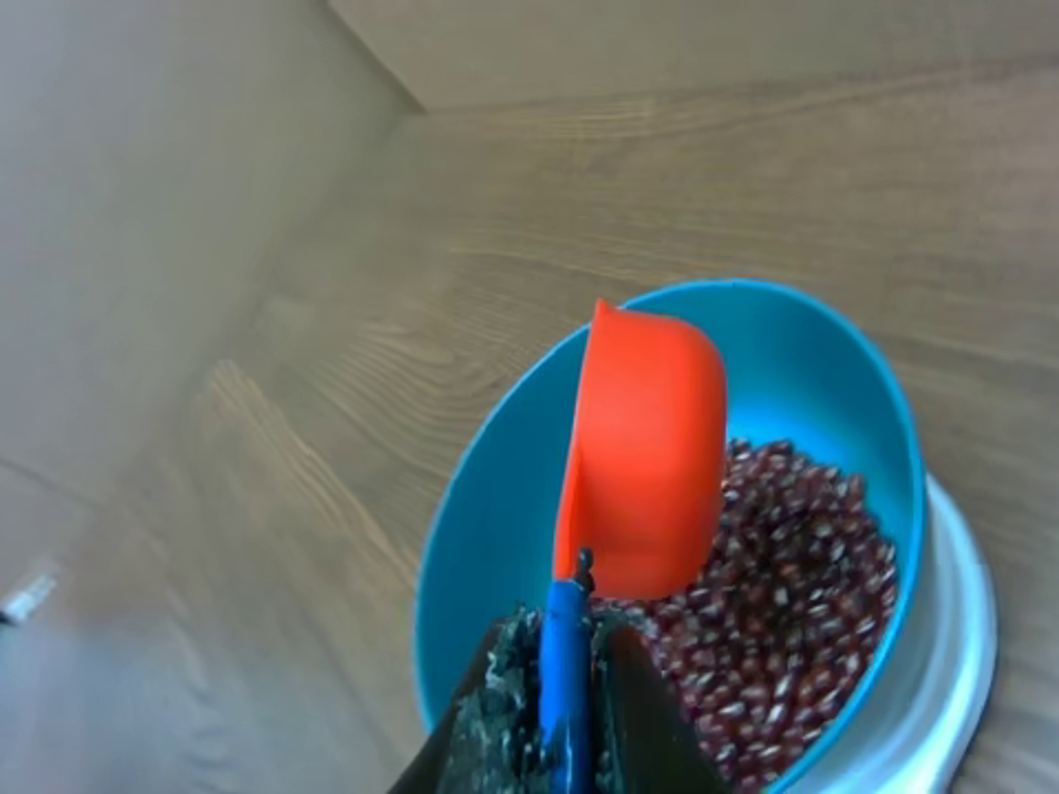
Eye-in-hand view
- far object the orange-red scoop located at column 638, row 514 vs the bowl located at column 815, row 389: The bowl
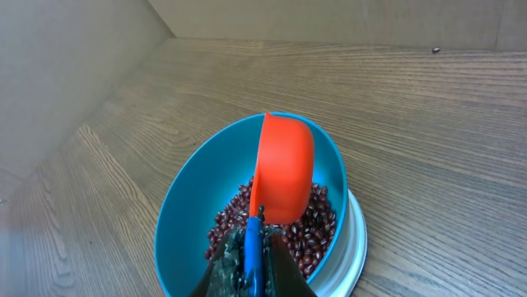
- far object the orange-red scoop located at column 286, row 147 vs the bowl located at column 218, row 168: The bowl
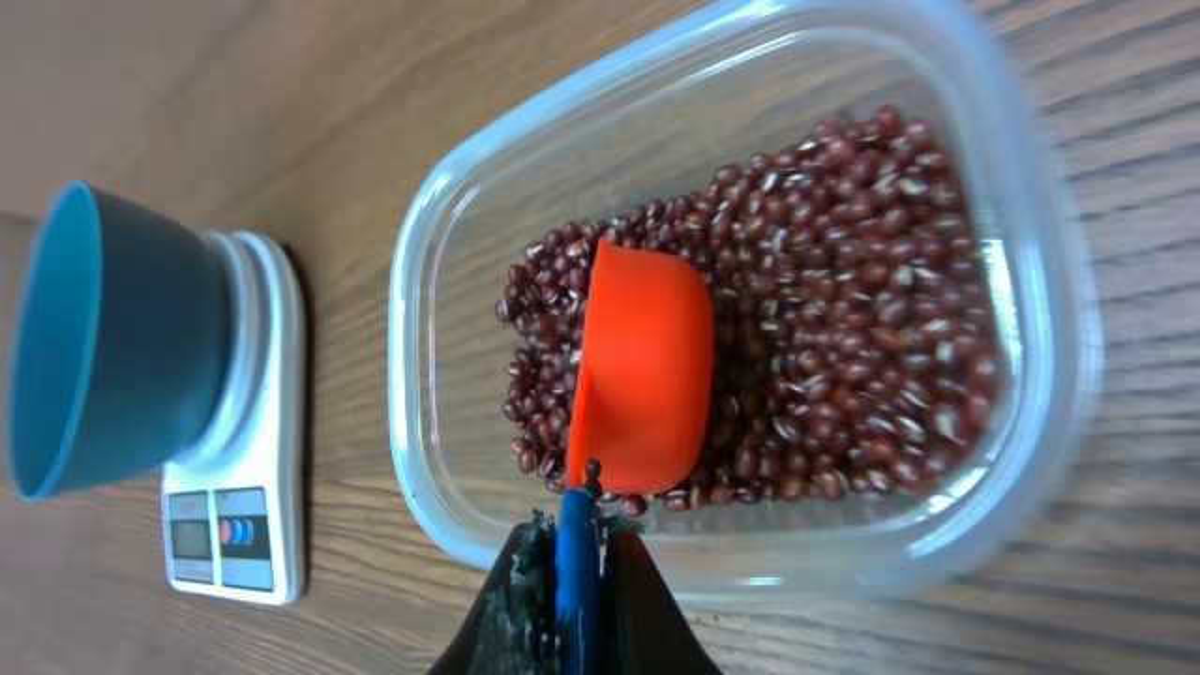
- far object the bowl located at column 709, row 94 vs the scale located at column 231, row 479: The scale
